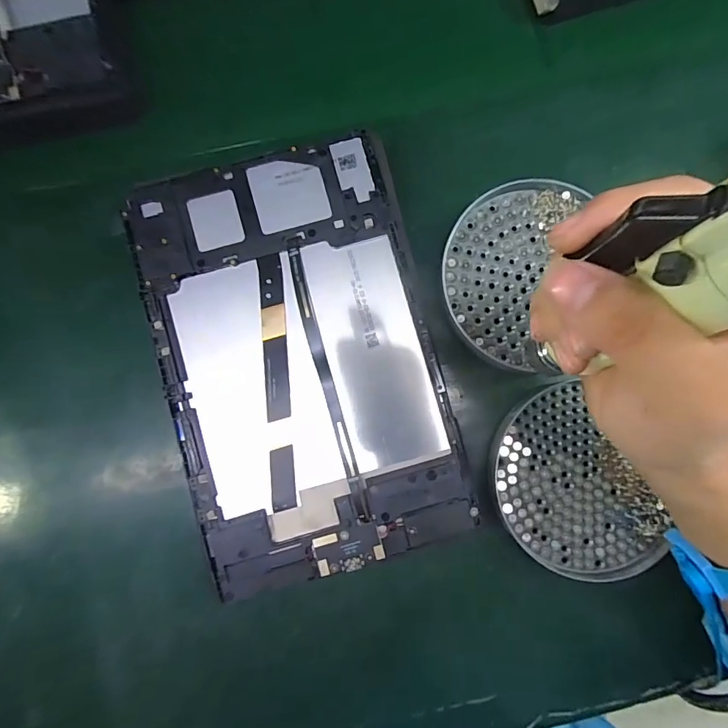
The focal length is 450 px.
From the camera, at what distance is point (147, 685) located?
0.866ft

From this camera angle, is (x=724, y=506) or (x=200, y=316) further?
(x=200, y=316)

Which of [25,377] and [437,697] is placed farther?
[25,377]

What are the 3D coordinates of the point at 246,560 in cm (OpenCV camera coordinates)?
(-6.4, 10.7, 24.7)

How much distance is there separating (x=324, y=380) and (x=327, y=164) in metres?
0.127

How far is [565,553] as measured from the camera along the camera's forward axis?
0.259 m

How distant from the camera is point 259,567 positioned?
0.247 metres

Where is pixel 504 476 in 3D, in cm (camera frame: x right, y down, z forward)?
(8.4, 6.8, 26.5)

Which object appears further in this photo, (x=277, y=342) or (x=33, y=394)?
(x=33, y=394)

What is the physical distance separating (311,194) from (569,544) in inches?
10.08

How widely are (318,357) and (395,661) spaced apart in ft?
0.633

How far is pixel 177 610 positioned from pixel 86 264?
29.8 cm

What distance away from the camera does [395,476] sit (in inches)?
9.95

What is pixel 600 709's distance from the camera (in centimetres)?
26.0

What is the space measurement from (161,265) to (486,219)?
0.635ft

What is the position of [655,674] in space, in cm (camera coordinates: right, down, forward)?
(19.1, 20.4, 28.2)

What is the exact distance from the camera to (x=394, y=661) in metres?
0.273

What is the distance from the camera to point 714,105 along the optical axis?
0.290m

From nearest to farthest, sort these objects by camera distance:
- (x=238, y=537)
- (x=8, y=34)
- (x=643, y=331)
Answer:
(x=643, y=331) < (x=238, y=537) < (x=8, y=34)

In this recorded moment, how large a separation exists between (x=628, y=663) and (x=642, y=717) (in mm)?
986

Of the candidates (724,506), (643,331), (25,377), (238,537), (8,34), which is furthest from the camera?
(25,377)

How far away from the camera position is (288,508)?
0.252 meters

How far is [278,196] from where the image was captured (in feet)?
0.878
